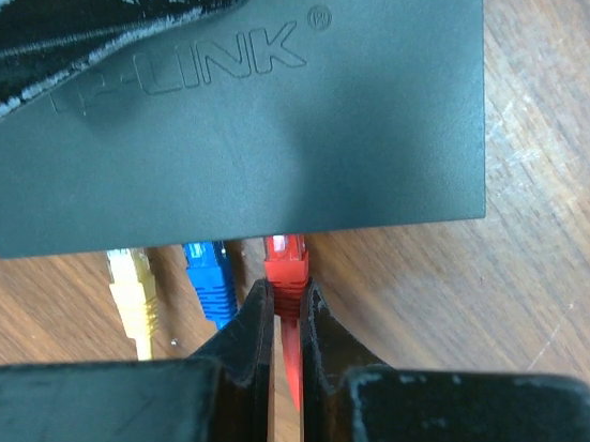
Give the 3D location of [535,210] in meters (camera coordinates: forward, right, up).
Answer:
(0.129, 0.074, 0.003)

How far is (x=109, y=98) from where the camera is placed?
0.373ft

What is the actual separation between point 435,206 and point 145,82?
0.082 metres

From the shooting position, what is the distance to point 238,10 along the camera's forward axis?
3.92 inches

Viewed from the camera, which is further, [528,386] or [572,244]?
[572,244]

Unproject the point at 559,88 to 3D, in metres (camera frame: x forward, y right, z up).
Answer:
(0.116, 0.073, 0.037)

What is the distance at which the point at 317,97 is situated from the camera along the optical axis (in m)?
0.103

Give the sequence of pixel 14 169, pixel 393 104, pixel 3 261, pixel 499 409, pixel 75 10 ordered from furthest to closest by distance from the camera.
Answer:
pixel 3 261 > pixel 14 169 > pixel 393 104 > pixel 75 10 > pixel 499 409

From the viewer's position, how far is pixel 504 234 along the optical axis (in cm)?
13.4

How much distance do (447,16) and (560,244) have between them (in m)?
0.082

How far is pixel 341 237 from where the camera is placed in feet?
0.474

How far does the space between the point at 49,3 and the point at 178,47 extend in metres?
0.035

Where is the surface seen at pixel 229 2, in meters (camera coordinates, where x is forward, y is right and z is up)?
(0.096, -0.015, 0.049)

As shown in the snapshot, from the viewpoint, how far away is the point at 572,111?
0.118 metres

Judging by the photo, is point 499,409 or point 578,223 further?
point 578,223

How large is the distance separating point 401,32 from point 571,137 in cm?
6.4

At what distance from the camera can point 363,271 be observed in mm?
148

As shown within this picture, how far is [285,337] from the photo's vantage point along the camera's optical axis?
137mm

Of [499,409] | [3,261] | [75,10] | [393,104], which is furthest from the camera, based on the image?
[3,261]

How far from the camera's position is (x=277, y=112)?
0.349 feet

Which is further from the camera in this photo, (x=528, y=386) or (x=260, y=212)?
(x=260, y=212)

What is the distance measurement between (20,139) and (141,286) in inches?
2.31

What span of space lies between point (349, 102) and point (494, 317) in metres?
0.094
